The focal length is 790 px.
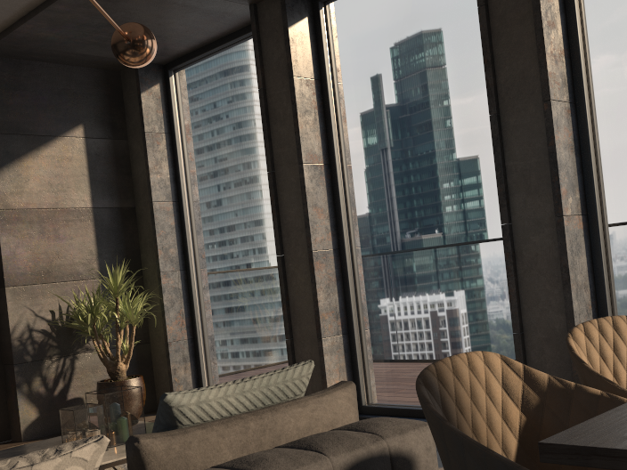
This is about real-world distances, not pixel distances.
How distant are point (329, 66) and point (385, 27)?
21.9 inches

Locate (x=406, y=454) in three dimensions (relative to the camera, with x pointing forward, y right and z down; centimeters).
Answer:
(214, 26, 61)

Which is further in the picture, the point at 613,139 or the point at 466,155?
the point at 466,155

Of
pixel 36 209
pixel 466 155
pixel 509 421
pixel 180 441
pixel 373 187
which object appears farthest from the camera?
pixel 36 209

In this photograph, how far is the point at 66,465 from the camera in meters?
1.70

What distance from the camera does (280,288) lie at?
222 inches

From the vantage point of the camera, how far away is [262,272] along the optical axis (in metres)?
6.25

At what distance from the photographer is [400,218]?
5.18 meters

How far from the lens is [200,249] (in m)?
6.84

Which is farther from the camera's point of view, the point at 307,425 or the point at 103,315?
the point at 103,315

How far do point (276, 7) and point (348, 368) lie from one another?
2.56 m

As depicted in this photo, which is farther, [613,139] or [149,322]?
[149,322]

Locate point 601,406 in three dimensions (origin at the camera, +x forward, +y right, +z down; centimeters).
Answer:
(168, 63, 38)

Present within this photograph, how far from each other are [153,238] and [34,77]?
5.21 feet

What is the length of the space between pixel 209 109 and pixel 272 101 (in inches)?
45.0

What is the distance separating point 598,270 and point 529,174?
63 cm

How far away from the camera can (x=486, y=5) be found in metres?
4.30

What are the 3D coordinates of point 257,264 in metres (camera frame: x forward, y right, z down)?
(6.29, -0.44, 0.24)

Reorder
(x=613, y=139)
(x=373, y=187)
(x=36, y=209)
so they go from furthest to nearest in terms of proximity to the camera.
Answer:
(x=36, y=209)
(x=373, y=187)
(x=613, y=139)

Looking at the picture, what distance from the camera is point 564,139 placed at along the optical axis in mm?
4066

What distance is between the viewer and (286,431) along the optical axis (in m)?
2.20

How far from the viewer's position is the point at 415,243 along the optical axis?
509 centimetres

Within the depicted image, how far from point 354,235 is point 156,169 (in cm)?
220
